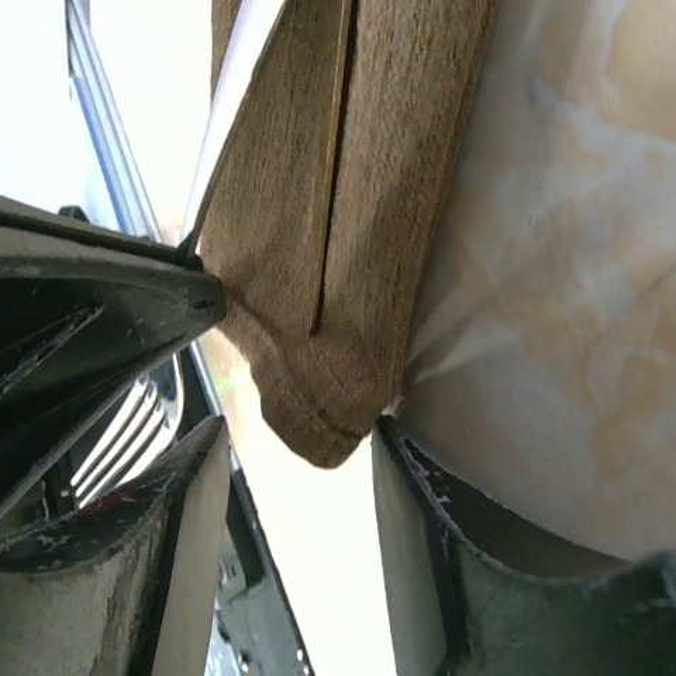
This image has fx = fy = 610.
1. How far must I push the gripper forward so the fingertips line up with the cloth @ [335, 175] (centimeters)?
About 2.4 cm along the axis.
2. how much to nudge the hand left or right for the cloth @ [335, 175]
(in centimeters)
Best guess: 0.8 cm right.
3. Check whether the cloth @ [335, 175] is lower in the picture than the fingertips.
No.
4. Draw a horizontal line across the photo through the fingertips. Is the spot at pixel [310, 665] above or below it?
In the photo, the spot at pixel [310, 665] is below the fingertips.
